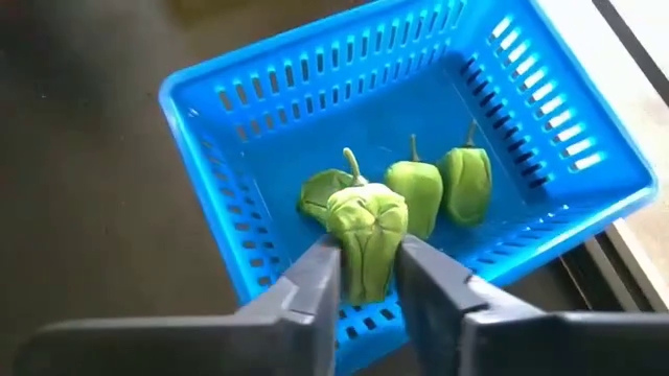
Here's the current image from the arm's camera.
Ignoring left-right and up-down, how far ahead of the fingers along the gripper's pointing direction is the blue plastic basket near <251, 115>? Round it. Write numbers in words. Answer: six centimetres
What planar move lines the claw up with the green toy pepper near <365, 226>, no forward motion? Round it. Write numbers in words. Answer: zero centimetres left; one centimetre up
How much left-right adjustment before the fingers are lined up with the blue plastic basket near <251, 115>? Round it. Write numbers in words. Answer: five centimetres left
